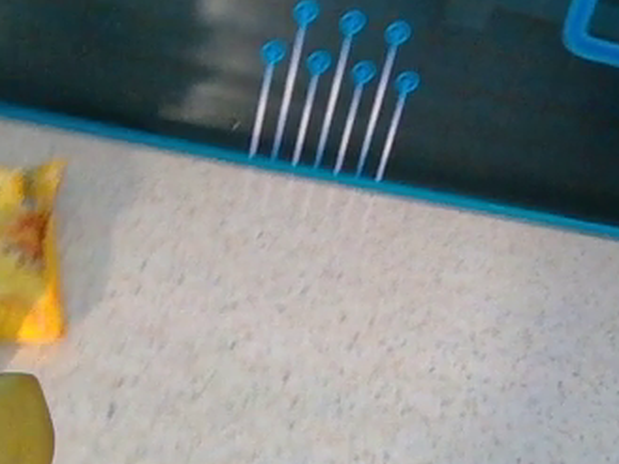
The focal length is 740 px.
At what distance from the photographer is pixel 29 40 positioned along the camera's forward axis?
0.583 meters

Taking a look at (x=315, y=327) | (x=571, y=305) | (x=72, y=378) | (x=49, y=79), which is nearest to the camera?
(x=72, y=378)

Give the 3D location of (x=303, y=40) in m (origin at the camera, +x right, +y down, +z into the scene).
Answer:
(-0.004, -0.151, 0.570)

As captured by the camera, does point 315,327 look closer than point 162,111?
Yes

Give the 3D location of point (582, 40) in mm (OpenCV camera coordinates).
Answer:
(219, -154, 557)

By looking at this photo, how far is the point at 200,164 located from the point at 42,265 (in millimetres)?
184

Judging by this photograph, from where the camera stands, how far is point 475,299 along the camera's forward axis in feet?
1.705

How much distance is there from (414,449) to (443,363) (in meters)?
0.072

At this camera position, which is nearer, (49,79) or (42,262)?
(42,262)

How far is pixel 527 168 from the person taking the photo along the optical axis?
2.062 feet

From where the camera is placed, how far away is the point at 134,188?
546mm

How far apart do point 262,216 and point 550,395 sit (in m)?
0.235

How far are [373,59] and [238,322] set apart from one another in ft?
0.796

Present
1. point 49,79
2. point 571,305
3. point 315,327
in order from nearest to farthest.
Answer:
1. point 315,327
2. point 571,305
3. point 49,79

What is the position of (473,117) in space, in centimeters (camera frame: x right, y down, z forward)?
(13.8, -9.7, 60.2)

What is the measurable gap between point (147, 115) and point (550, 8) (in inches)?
13.30

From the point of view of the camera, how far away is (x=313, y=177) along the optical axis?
0.628 m

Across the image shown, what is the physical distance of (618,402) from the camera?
1.526 ft

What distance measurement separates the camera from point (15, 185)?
0.456m

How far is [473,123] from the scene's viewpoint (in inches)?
23.82

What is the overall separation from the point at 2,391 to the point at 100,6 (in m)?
0.523

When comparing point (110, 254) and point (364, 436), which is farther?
point (110, 254)

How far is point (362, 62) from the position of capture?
1.899 ft
